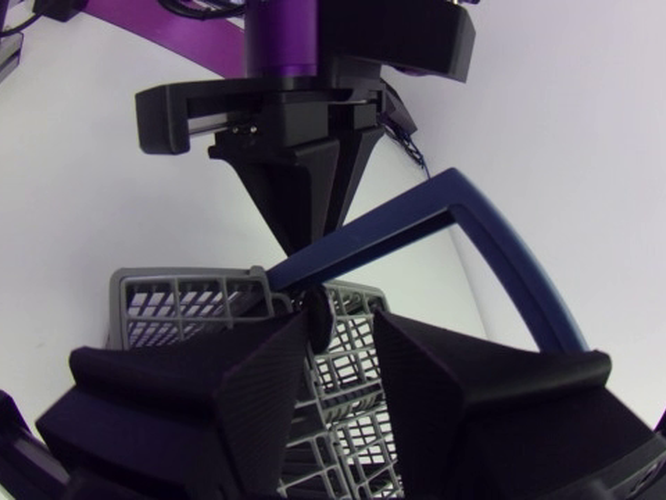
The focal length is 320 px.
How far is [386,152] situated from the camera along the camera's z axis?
0.727m

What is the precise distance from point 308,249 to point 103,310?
0.157 m

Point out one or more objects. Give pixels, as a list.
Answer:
- grey wire cutlery basket (178, 300)

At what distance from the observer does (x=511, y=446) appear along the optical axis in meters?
0.034

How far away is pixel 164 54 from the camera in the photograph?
12.68 inches

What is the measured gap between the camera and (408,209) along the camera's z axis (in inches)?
3.65

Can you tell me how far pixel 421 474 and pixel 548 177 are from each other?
748 mm

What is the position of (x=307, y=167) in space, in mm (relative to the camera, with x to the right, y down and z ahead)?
(-10, -32, 119)

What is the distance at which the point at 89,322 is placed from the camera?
15.6 centimetres

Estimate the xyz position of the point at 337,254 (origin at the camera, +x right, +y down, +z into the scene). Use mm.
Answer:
(2, 2, 112)

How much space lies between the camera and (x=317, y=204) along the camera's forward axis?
5.36 inches

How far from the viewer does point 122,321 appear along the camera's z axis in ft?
0.266

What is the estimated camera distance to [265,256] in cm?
30.1

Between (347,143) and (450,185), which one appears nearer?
(450,185)

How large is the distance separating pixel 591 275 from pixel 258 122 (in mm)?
673

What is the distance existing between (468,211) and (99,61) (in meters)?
0.395

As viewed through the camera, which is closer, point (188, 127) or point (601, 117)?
point (188, 127)

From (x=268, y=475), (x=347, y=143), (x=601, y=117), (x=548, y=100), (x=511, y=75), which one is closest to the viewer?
(x=268, y=475)
